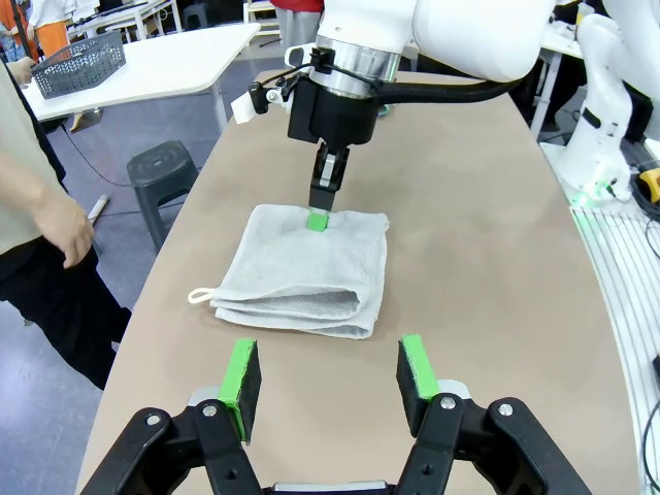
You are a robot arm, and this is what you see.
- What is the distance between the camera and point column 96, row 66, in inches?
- 36.3 inches
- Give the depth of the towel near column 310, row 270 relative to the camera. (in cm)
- 44.5 centimetres
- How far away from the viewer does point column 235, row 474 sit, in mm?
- 73 millimetres
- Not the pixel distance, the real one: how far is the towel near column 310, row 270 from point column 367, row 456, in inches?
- 8.8 inches
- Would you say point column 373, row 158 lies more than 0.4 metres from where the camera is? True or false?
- true
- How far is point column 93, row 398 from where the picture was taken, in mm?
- 1193 millimetres
